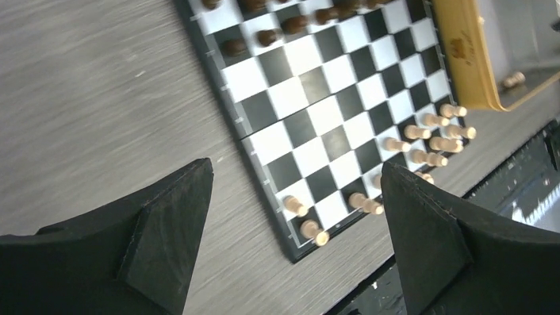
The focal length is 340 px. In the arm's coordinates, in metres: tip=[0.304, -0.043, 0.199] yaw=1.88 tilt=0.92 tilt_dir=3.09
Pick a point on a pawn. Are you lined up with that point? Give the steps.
Pawn: pixel (314, 233)
Spot straight below the gripper: (212, 139)
Gap right in the picture ~ 0.090 m
Gap up in the picture ~ -0.091 m
Picture right, in the arm's axes = (cos(yaw), sin(yaw)) = (cos(1.88), sin(1.88)) = (-0.304, 0.953)
Picture up, in the arm's axes = (-sin(yaw), cos(yaw)) = (-0.953, -0.304)
Move = gap right * picture right + gap up * picture up = 0.090 * (-0.304, 0.953) + (-0.091) * (-0.953, -0.304) = (0.059, 0.113) m
New position = tip + move = (0.304, -0.043) + (0.059, 0.113) = (0.363, 0.070) m
Length of the move = sqrt(0.059**2 + 0.113**2) = 0.127 m
Lined up (within 0.02 m)? 0.127 >= 0.02, so no
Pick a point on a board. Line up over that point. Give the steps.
Board: pixel (321, 93)
Spot straight below the gripper: (212, 139)
Gap right in the picture ~ 0.106 m
Gap up in the picture ~ 0.045 m
Picture right, in the arm's axes = (cos(yaw), sin(yaw)) = (cos(1.88), sin(1.88)) = (-0.304, 0.953)
Picture up, in the arm's axes = (-sin(yaw), cos(yaw)) = (-0.953, -0.304)
Move = gap right * picture right + gap up * picture up = 0.106 * (-0.304, 0.953) + 0.045 * (-0.953, -0.304) = (-0.075, 0.087) m
New position = tip + move = (0.304, -0.043) + (-0.075, 0.087) = (0.229, 0.044) m
Length of the move = sqrt((-0.075)**2 + 0.087**2) = 0.115 m
Already lined up (within 0.02 m)? 0.115 >= 0.02, so no
